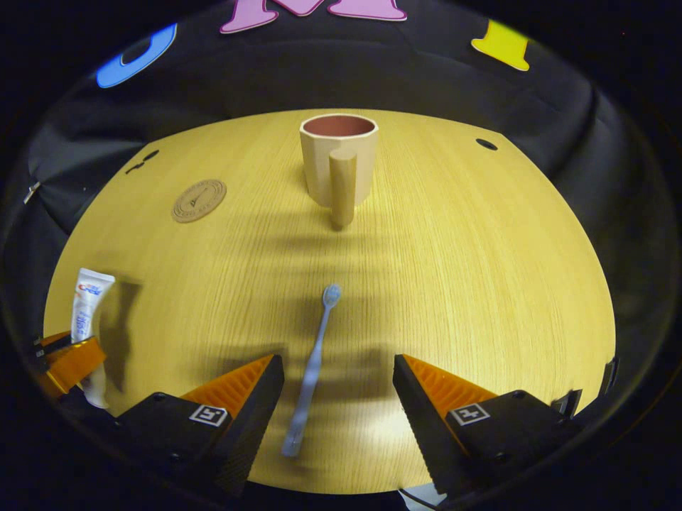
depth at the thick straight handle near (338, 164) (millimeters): 155
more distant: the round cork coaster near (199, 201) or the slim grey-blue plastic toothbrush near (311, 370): round cork coaster
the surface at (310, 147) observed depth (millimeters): 188
